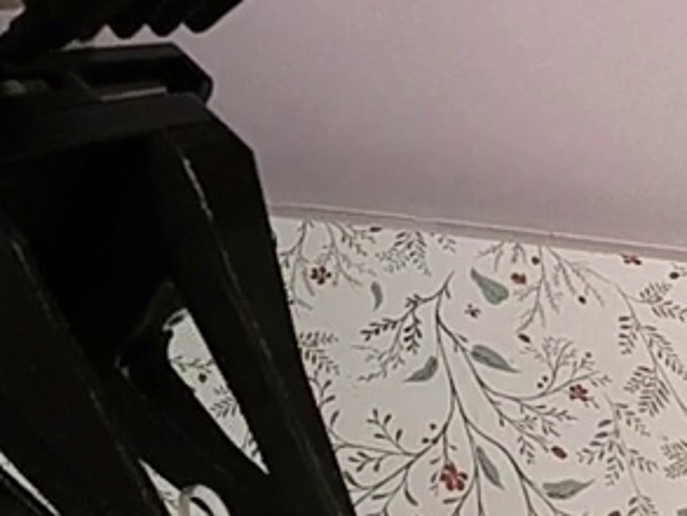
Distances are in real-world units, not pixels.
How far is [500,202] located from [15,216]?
542 millimetres

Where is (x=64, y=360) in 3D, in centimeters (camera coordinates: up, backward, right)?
(-1.4, -10.2, -3.7)

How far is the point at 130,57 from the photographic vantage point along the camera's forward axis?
0.154 metres

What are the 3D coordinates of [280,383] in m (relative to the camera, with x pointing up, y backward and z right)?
(-0.021, -0.132, -0.010)

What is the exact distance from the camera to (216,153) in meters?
0.143

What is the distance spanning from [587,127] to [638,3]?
0.106 meters

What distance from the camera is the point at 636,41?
0.527m

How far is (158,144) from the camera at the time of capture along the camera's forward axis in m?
0.138

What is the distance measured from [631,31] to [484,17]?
0.107m

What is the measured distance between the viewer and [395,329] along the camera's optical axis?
498 millimetres

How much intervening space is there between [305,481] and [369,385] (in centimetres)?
33.6

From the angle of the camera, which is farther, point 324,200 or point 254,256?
point 324,200

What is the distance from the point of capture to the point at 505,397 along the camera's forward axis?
0.472 metres

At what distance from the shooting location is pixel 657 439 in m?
0.462

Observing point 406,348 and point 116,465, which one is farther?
point 406,348

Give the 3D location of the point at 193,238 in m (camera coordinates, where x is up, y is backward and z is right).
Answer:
(0.003, -0.136, -0.026)

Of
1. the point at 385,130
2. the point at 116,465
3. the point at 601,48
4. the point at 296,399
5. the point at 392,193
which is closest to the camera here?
the point at 116,465

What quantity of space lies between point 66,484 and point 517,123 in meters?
0.523

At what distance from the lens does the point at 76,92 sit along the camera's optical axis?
13.6cm

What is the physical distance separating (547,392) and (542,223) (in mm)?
202

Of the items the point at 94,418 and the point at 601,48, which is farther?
the point at 601,48

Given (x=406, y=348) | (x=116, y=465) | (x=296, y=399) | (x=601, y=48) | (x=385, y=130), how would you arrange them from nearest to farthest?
(x=116, y=465)
(x=296, y=399)
(x=406, y=348)
(x=601, y=48)
(x=385, y=130)

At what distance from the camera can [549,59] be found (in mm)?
541
